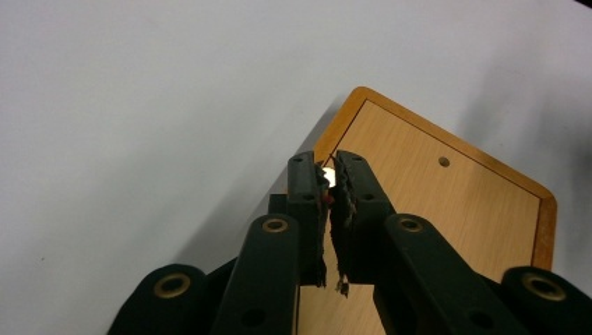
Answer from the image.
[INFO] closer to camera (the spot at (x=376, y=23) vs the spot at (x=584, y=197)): The spot at (x=584, y=197).
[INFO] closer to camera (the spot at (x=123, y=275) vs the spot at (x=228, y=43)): The spot at (x=123, y=275).
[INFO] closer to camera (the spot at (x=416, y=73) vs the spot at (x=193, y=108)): The spot at (x=193, y=108).
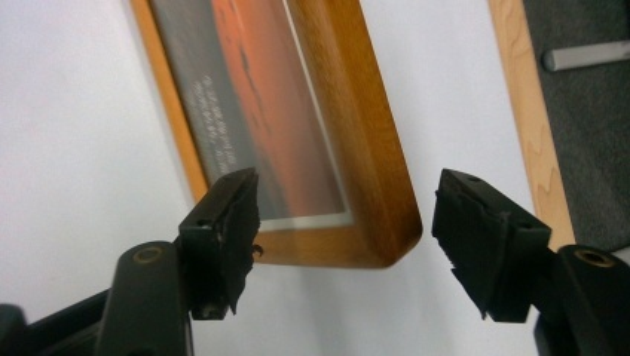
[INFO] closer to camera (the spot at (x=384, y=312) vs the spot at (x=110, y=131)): The spot at (x=110, y=131).
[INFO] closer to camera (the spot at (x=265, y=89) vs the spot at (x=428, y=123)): The spot at (x=265, y=89).
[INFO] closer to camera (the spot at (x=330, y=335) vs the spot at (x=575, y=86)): The spot at (x=330, y=335).
